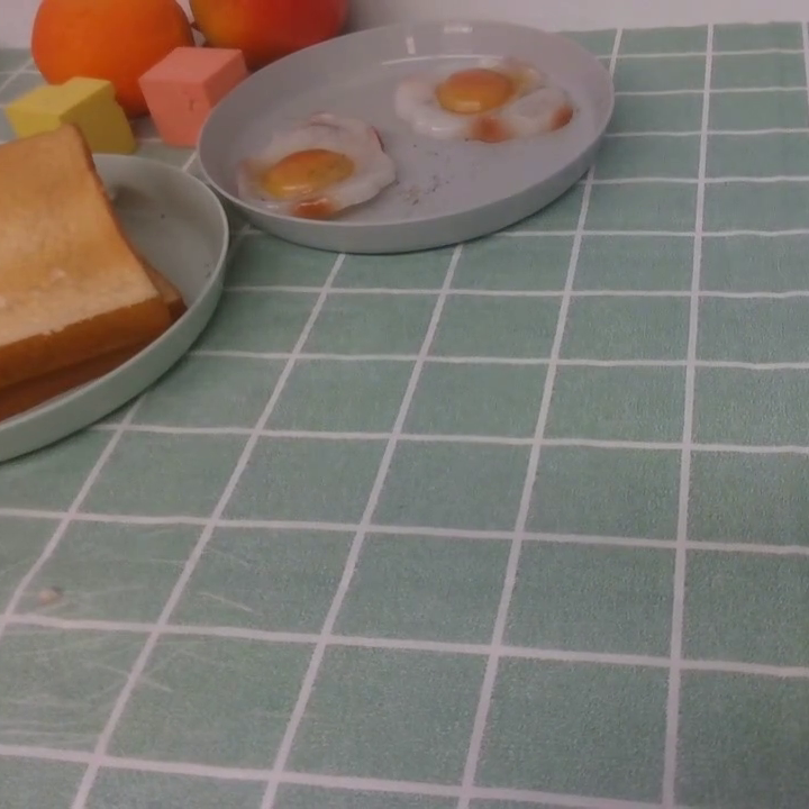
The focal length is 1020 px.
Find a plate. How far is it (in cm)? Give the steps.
Position in the image: (472, 187)
Edges: (202, 169), (613, 105)
Apparent size = sqrt((613 - 202)**2 + (169 - 105)**2) = 416 px
Actual size ~ 18.3 cm
Distance = focal length * actual size / apparent size = 1020 * 18.3 / 416 = 44.9 cm
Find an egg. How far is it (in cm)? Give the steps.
Position in the image: (492, 102)
Edges: (399, 115), (561, 88)
Apparent size = sqrt((561 - 399)**2 + (115 - 88)**2) = 164 px
Actual size ~ 7.8 cm
Distance = focal length * actual size / apparent size = 1020 * 7.8 / 164 = 48.5 cm
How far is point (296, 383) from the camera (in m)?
0.36
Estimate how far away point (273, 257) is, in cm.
42.2
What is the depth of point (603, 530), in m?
0.30
